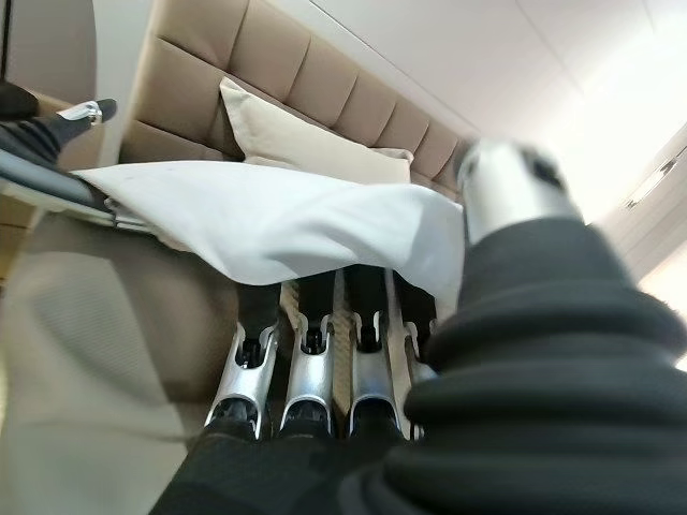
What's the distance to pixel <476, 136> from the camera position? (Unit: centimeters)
165.7 centimeters
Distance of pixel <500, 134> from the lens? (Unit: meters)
1.721 meters
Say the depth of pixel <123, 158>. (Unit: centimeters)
100.5 centimeters
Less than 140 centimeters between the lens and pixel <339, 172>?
yes
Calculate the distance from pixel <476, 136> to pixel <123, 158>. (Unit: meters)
1.518 meters
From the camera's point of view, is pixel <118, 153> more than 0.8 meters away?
yes
